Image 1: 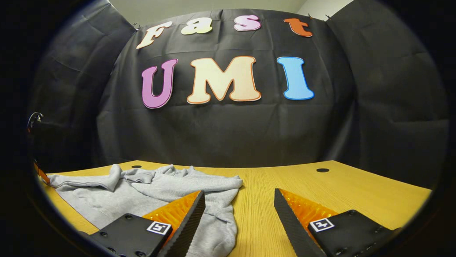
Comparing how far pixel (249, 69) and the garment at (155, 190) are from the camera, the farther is pixel (249, 69).
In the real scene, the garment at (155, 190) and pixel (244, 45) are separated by 0.927 m, point to point.
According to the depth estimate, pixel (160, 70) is 0.788 m from the camera.
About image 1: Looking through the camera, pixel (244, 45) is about 0.735 m away.
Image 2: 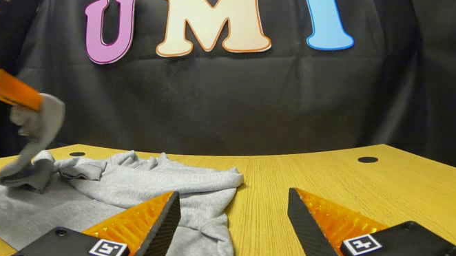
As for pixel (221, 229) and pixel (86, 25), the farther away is pixel (86, 25).
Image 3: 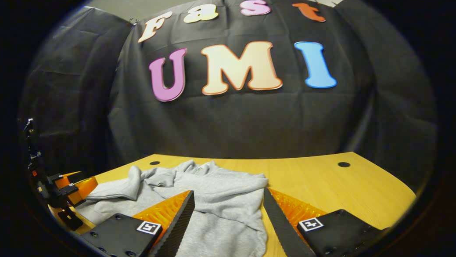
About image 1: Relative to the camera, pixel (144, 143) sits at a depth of 0.806 m.
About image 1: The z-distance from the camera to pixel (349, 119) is 0.649 m.
